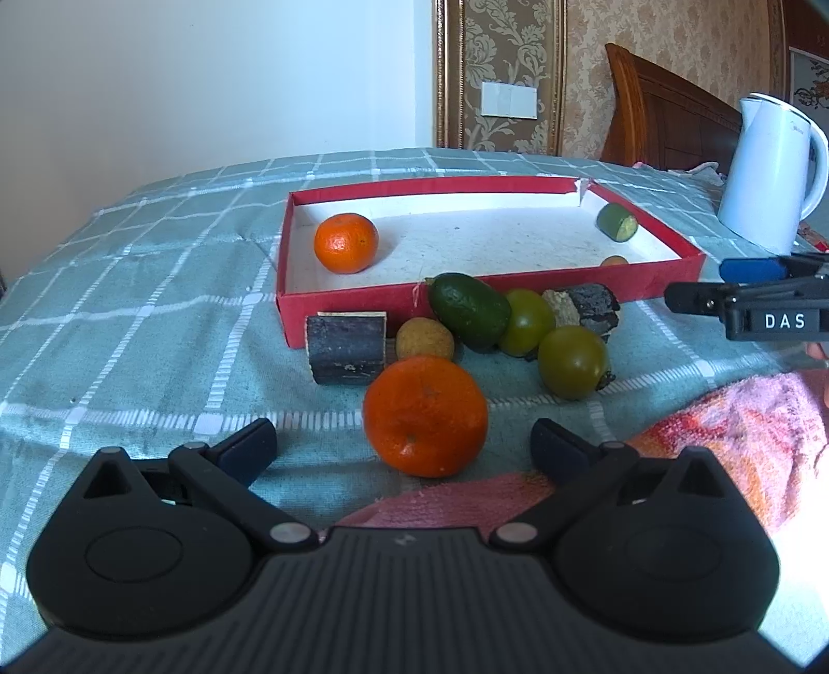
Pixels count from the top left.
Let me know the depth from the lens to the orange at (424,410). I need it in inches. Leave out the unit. 4.8
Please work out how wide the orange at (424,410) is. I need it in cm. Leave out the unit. 4.4
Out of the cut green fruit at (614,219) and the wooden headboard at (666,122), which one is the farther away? wooden headboard
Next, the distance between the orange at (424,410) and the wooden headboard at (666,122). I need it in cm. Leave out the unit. 145.0
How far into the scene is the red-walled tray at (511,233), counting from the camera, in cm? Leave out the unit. 32.5
